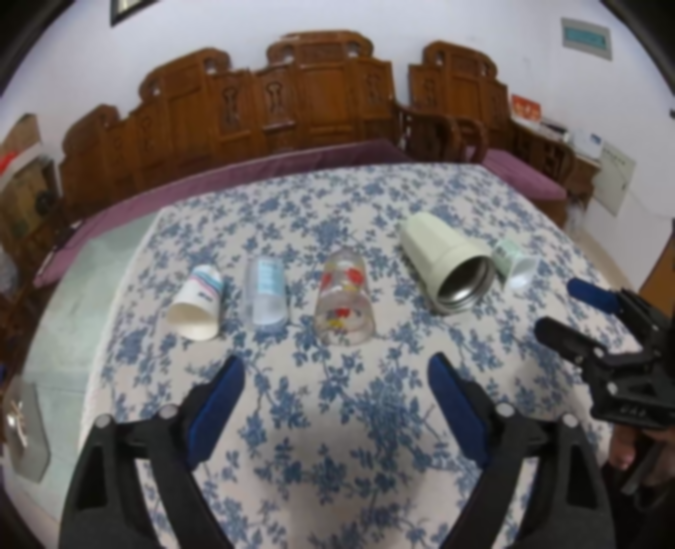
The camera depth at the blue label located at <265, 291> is 28.0 centimeters.
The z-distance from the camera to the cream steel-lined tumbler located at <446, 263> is 26.6 centimeters.
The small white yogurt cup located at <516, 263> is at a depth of 29.9 centimeters.
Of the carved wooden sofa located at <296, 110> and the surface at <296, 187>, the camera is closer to the surface at <296, 187>.
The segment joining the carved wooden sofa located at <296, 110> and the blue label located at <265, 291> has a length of 114.5 centimeters.
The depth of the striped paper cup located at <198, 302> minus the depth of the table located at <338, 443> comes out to 5.5 centimeters.
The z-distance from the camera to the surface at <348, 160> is 98.7 centimeters.
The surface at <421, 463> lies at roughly 19.4 centimeters from the camera.
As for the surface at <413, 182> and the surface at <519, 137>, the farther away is the surface at <519, 137>.
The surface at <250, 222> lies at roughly 48.3 centimeters from the camera.
